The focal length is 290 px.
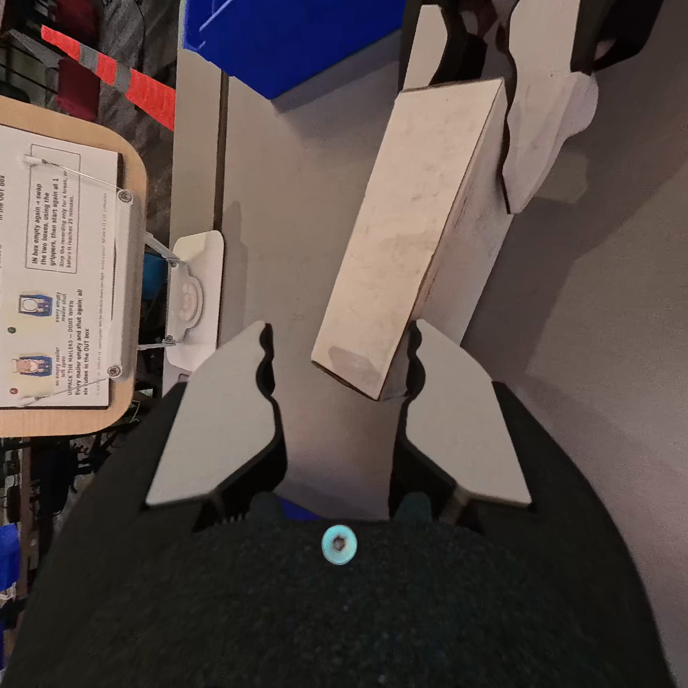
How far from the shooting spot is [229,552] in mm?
48

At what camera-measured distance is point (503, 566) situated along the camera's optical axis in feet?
0.152

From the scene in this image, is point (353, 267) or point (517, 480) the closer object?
point (517, 480)

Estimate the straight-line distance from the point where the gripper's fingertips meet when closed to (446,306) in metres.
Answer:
0.061

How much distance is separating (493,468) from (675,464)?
0.599 ft

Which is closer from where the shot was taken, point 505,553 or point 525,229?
point 505,553

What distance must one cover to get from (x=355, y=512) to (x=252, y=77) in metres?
0.493

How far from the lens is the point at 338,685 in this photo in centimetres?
3.6

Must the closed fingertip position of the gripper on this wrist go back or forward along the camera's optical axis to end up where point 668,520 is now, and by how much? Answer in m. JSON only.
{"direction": "forward", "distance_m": 0.019}

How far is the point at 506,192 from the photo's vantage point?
149mm

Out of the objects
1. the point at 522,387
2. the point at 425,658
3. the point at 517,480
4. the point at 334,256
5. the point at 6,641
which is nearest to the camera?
the point at 425,658

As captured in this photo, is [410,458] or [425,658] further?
[410,458]

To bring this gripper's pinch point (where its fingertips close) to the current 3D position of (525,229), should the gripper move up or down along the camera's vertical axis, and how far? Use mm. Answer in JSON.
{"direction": "up", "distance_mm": 71}

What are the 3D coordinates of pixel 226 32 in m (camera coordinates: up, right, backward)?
(0.299, -0.113, -0.278)

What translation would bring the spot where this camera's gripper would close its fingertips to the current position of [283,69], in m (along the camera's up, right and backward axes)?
(0.294, -0.066, -0.177)

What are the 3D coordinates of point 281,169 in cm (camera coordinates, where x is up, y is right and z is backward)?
(21.8, -7.9, -36.0)

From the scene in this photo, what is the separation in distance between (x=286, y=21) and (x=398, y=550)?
398mm

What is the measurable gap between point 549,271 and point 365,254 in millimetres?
135

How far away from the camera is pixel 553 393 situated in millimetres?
194

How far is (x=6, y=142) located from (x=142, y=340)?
6.212 ft

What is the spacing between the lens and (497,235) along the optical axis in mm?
177

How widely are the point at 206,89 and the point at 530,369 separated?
619mm

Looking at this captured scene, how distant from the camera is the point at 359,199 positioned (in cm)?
29.0

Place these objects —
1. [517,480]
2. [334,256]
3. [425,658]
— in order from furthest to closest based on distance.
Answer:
[334,256] → [517,480] → [425,658]

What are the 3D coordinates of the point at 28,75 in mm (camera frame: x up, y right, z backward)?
(3300, -3876, -3546)

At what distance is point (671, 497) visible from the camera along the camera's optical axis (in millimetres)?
161

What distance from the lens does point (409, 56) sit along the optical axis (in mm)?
169
